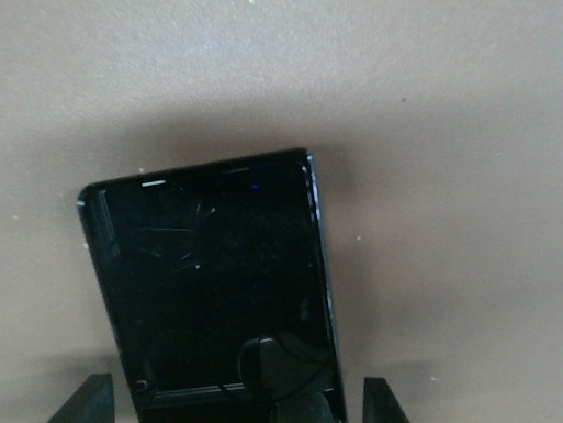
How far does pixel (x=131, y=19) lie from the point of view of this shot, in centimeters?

Close to 12.1 centimeters.

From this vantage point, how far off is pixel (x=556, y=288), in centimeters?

About 14.7 centimeters.

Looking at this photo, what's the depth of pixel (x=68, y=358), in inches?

It's 5.7 inches away.

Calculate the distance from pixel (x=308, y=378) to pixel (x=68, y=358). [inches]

Straight line: 3.4 inches.

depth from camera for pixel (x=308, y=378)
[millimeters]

136 millimeters.

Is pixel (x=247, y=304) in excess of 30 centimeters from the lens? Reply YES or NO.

NO

